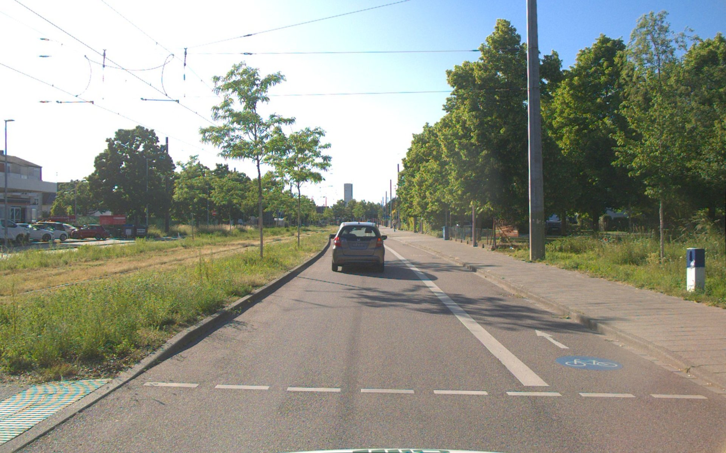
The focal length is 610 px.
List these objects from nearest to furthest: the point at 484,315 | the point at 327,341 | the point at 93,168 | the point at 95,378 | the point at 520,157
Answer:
1. the point at 95,378
2. the point at 327,341
3. the point at 484,315
4. the point at 520,157
5. the point at 93,168

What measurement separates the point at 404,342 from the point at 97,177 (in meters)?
70.9

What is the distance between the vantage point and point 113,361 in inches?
256

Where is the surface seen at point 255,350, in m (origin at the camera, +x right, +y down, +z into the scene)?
(-1.39, 1.49, 7.47)

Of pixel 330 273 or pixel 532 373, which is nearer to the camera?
pixel 532 373

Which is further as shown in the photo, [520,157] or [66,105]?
[520,157]

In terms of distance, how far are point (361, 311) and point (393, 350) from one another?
3.36 meters

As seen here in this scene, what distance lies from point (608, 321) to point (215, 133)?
40.4 ft

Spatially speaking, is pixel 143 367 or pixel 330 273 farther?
pixel 330 273

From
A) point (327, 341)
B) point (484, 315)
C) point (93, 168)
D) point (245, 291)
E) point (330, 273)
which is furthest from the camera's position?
point (93, 168)

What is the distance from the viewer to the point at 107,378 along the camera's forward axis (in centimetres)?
591

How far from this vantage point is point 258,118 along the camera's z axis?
19.5 meters

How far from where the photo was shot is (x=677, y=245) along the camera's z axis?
67.3ft

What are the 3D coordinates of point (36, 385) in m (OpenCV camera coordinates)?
(-3.06, 1.43, 5.63)

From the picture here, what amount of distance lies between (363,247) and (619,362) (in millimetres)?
11543

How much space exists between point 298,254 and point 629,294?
1585 cm

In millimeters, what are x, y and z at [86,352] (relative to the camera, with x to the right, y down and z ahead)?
(-3010, 1314, 6514)

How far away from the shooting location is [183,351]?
7320 mm

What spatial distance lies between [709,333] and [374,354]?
471cm

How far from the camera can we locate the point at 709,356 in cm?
715

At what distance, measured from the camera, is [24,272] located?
62.8ft

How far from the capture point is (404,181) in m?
71.1

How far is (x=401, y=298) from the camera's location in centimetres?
1304
